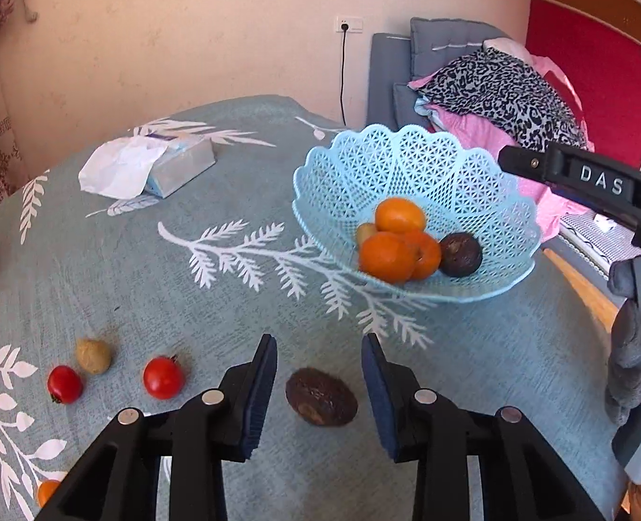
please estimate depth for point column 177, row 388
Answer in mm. 154 mm.
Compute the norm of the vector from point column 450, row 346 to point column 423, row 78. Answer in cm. 158.3 cm.
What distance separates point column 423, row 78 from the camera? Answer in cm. 128.2 cm.
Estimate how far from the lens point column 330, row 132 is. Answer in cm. 42.5 cm.
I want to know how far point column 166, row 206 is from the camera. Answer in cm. 28.8 cm.
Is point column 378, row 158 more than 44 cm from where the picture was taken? No.
